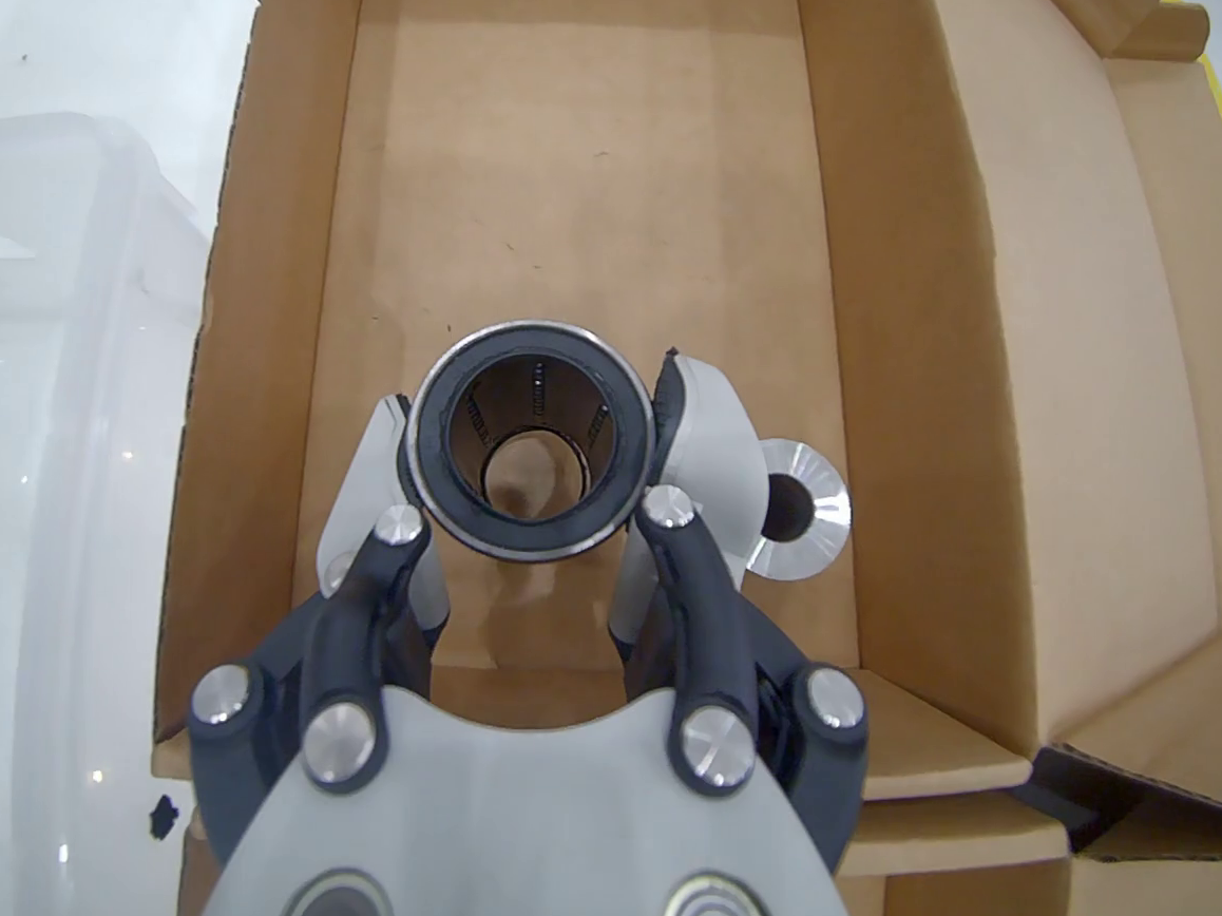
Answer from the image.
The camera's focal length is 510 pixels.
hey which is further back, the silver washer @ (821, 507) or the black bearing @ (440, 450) silver washer
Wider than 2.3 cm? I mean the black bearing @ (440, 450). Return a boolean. True
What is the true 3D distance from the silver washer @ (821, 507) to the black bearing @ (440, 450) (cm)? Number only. 10.3
